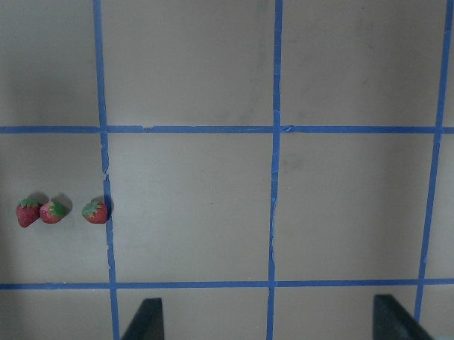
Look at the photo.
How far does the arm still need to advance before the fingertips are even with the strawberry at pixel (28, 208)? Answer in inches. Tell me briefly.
The axial distance from the jaws to the strawberry at pixel (28, 208) is 12.3 inches.
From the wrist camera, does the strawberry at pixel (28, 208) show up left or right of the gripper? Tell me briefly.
Relative to my fingers, the strawberry at pixel (28, 208) is on my left.
